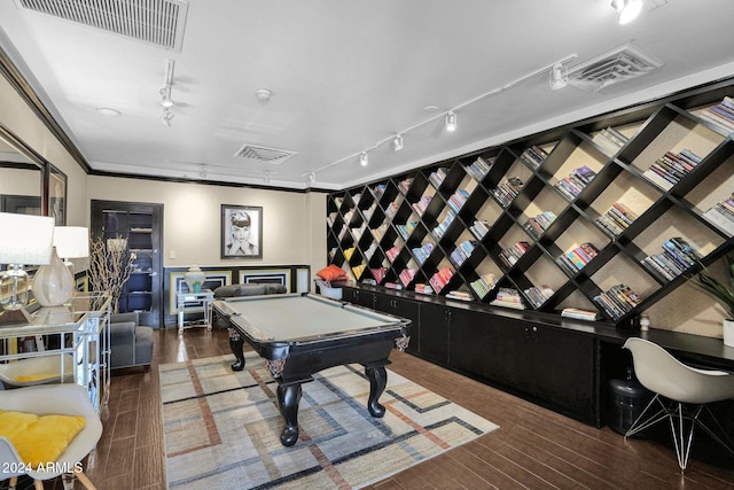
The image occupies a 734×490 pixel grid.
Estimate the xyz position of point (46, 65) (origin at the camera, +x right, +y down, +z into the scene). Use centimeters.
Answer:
(-240, -134, 264)

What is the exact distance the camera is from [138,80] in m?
2.88

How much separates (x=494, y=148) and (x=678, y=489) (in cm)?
328

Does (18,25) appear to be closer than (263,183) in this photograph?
Yes

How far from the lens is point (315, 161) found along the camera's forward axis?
5578 mm

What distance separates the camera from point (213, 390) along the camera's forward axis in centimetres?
350

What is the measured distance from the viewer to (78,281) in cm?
456

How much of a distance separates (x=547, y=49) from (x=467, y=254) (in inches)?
98.9

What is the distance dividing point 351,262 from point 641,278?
474cm

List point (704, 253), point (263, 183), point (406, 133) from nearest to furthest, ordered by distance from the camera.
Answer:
point (704, 253)
point (406, 133)
point (263, 183)

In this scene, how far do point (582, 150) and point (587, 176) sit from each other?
0.37 meters

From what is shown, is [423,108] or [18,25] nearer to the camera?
[18,25]

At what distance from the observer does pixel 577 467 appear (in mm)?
2316

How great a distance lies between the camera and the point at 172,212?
6320 mm

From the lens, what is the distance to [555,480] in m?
2.19

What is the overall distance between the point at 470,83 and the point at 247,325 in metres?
2.67

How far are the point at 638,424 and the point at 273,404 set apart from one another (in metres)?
2.98

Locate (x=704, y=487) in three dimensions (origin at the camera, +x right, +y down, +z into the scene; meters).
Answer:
(2.06, 1.48, 2.15)

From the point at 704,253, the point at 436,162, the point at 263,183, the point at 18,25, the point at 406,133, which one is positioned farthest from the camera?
the point at 263,183

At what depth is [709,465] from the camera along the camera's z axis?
93.0 inches

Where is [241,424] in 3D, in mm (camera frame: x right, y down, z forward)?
(-1014, 1445, 2844)

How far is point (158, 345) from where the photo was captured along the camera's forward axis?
16.7 ft
